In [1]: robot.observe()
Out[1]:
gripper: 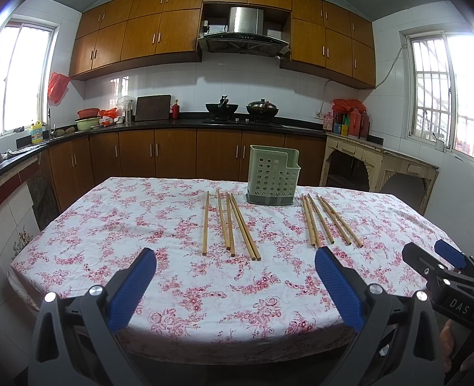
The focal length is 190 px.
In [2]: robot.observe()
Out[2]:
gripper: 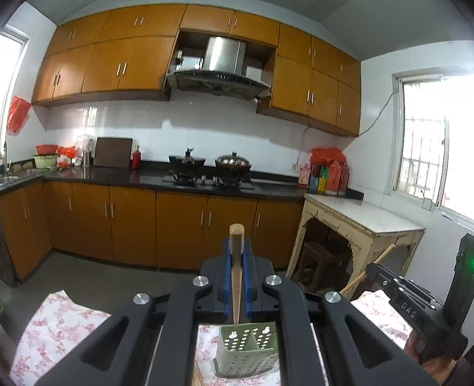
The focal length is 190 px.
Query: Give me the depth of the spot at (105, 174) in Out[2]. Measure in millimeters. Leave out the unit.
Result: 1322
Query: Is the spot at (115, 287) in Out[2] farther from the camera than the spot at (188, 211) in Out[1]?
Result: Yes
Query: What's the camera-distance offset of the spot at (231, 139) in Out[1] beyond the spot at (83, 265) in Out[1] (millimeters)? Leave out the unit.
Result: 1365
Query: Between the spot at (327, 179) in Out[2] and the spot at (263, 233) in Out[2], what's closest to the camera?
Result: spot at (263, 233) in Out[2]
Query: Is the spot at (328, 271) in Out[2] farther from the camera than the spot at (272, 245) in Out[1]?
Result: Yes
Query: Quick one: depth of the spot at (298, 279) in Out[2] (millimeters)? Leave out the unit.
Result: 1466
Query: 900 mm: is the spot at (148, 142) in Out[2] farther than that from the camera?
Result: Yes
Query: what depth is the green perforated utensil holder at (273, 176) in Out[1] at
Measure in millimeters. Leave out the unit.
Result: 479
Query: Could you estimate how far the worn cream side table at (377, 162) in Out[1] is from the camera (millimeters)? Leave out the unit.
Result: 912
